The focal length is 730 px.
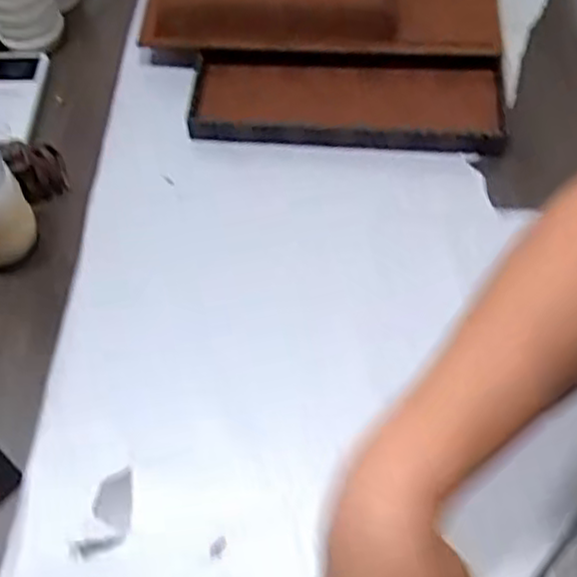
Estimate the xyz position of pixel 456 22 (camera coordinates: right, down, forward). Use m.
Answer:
(0.224, -0.355, 0.972)

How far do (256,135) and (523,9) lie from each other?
15.67 inches

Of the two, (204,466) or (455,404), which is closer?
(455,404)

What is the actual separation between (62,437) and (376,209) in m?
0.39

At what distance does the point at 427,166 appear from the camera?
81.1 centimetres

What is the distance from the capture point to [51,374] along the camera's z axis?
27.41 inches

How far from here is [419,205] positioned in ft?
2.58

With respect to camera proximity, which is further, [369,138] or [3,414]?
[369,138]

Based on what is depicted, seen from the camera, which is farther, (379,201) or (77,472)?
(379,201)

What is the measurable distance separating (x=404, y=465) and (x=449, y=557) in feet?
0.15

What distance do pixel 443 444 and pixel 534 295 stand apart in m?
0.09

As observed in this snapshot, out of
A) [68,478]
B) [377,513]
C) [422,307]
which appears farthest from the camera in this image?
[422,307]

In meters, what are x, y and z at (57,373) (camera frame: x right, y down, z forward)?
(-0.220, 0.081, 0.696)

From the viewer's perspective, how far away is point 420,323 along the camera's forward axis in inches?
30.35

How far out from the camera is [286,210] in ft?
2.55

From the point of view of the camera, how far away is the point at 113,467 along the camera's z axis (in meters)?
0.64

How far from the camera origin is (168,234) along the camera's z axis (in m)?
0.78

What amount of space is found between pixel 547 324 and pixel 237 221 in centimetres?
46.0

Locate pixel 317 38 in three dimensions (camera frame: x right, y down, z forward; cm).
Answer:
(3.7, -30.9, 89.3)

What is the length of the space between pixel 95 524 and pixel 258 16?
566 millimetres

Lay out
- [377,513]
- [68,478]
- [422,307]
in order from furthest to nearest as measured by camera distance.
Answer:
[422,307] > [68,478] > [377,513]

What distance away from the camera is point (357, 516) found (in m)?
0.34

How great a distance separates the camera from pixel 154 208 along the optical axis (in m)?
0.79
